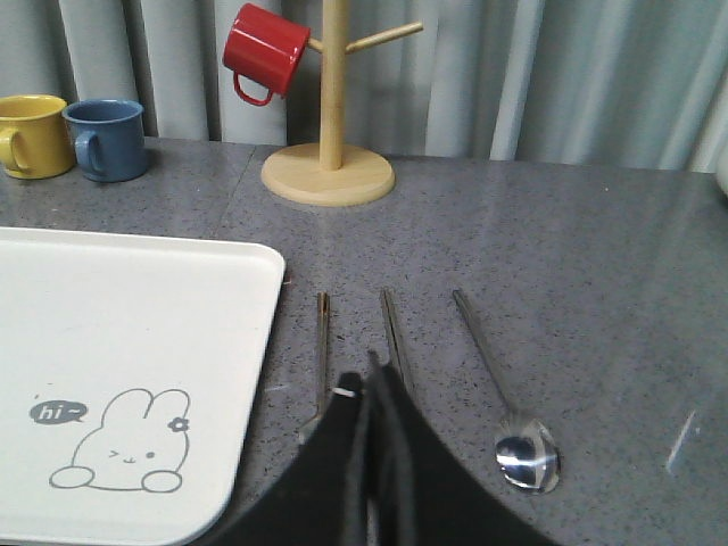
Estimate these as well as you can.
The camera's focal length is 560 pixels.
> To hide the part of the tray located at (134,336), which half of the photo should you cover, the right or left?
A. left
B. right
A
> I want to add a text label beside the rabbit drawing on its side away from the gripper. Should it go to the left or right of the rabbit drawing?
A. right
B. left
B
